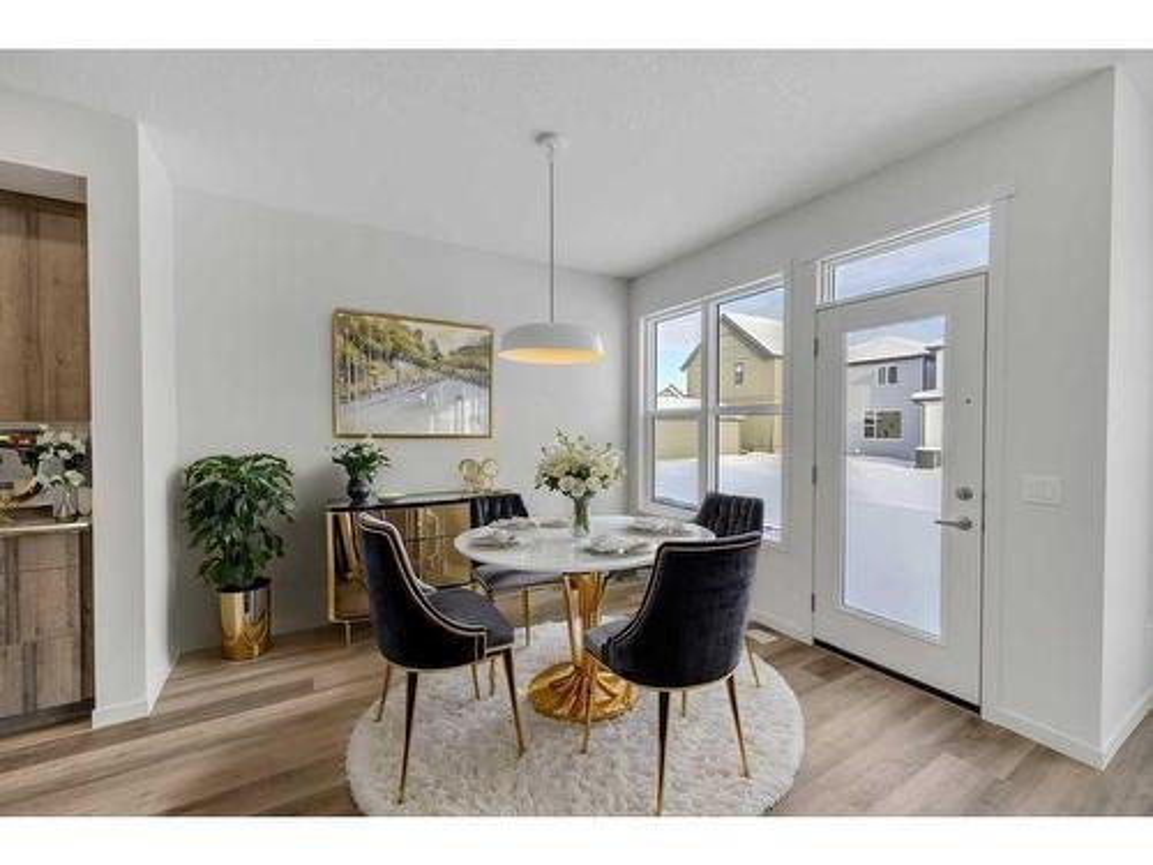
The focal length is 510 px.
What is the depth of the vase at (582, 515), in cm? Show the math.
Endpoints: (581, 495), (581, 537)
Real span ~ 20.2 cm
Span in pixels = 537 - 495 = 42 px
Distance = focal length * real span / span in pixels = 510 * 20.2 / 42 = 245.3 cm
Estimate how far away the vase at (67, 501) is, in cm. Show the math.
Endpoints: (65, 484), (65, 521)
Real span ~ 16.4 cm
Span in pixels = 521 - 484 = 37 px
Distance = focal length * real span / span in pixels = 510 * 16.4 / 37 = 226.1 cm
